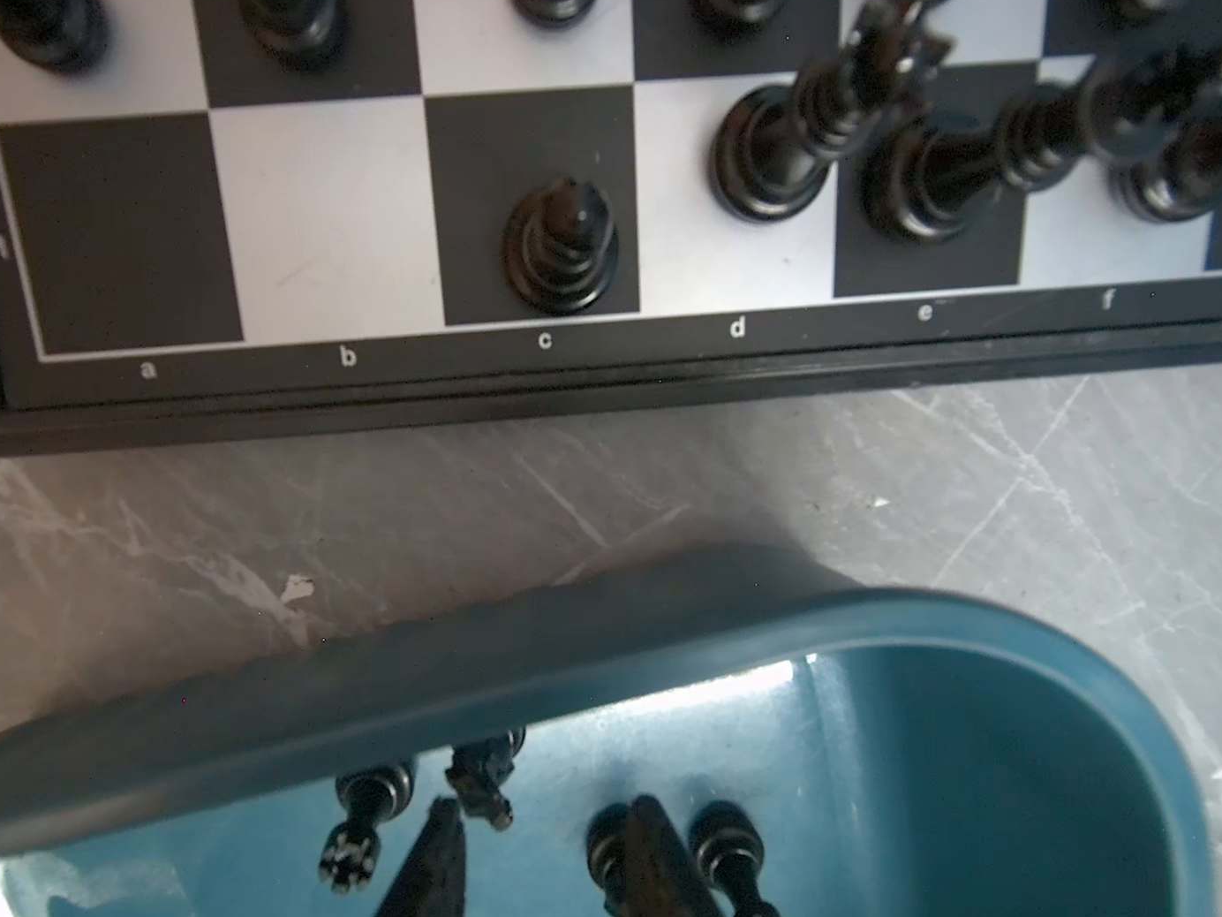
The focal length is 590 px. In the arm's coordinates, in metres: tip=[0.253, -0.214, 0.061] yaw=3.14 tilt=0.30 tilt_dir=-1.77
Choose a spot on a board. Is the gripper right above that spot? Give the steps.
Board: pixel (207, 232)
Going straight down, the gripper lands at: (534, 729)
Gap right in the image ≈ -0.056 m
Gap up in the image ≈ 0.090 m
Image right, in the arm's axes = (cos(yaw), sin(yaw)) = (cos(3.14), sin(3.14)) = (-1.000, 0.002)
Image up, in the arm's axes = (-sin(yaw), cos(yaw)) = (-0.002, -1.000)
Move = gap right × image right + gap up × image up = -0.056 × (-1.000, 0.002) + 0.090 × (-0.002, -1.000) = (0.056, -0.090) m
Target = tip + move = (0.253, -0.214) + (0.056, -0.090) = (0.309, -0.304) m
Distance to move = √(0.056² + (-0.090)²) = 0.106 m
Lined up (within 0.02 m)? 0.106 ≥ 0.02, so no
